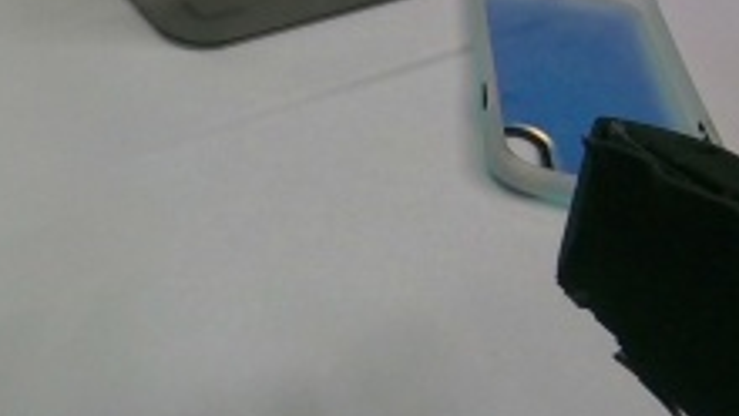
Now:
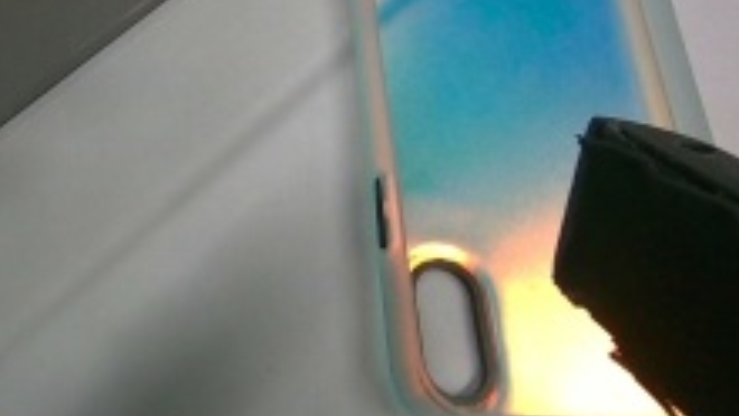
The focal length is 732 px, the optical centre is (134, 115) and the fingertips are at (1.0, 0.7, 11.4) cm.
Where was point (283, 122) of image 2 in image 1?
[425, 65]
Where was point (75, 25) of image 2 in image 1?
[301, 9]
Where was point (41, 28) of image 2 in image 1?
[282, 7]
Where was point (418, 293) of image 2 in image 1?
[507, 140]
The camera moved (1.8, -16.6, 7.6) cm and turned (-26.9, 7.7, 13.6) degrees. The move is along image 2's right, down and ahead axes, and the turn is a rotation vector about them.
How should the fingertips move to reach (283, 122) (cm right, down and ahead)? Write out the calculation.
In image 1: (425, 65)
Lens distortion: small
Corrected for the turn = (425, 65) rotated by (26.9, -7.7, -13.6) degrees = (290, -377)
Shift in y = -377 - 122 = -499 px
Pixels from centre = -377 - 115 = -492 px
Depth = (focal length · move down - pixels from centre · move ahead) / shift = (732 · (-16.6) - (-492) · 7.6) / (-499) = (-12151.2 - (-3739.2)) / (-499) = -8412 / (-499) = 16.9 cm
Right of the camera = (x - centre x) · depth / focal length = (283 - 134) · 16.9 / 732 = 3.4 cm
Down from the camera = (y - centre y) · depth / focal length = (122 - 115) · 16.9 / 732 = 0.2 cm
From the fingertips = (right, down, depth) - fingertips = (3.4, 0.2, 16.9) - (1.0, 0.7, 11.4) = (2.4, -0.5, 5.5) cm
Between the fingers? no
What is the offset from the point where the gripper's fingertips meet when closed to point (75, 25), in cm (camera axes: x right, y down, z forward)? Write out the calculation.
In image 1: (301, 9)
Lens distortion: small
Corrected for the turn = (301, 9) rotated by (26.9, -7.7, -13.6) degrees = (142, -425)
Shift in y = -425 - 25 = -450 px
Pixels from centre = -425 - 115 = -540 px
Depth = (focal length · move down - pixels from centre · move ahead) / shift = (732 · (-16.6) - (-540) · 7.6) / (-450) = (-12151.2 - (-4104)) / (-450) = -8047.2 / (-450) = 17.9 cm
Right of the camera = (x - centre x) · depth / focal length = (75 - 134) · 17.9 / 732 = -1.4 cm
Down from the camera = (y - centre y) · depth / focal length = (25 - 115) · 17.9 / 732 = -2.2 cm
From the fingertips = (right, down, depth) - fingertips = (-1.4, -2.2, 17.9) - (1.0, 0.7, 11.4) = (-2.4, -2.9, 6.5) cm
Between the fingers? no
